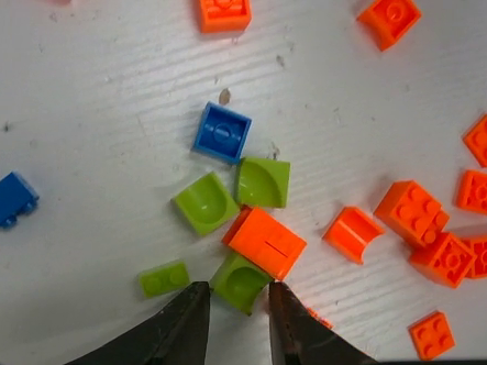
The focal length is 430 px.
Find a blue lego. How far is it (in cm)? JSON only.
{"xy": [10, 199], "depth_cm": 13.0}
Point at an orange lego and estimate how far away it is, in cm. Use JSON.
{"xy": [486, 141], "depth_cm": 17.2}
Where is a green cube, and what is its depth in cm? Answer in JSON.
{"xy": [206, 203], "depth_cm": 14.2}
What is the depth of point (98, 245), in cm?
14.3
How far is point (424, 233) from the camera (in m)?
0.162
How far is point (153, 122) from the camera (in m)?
0.144
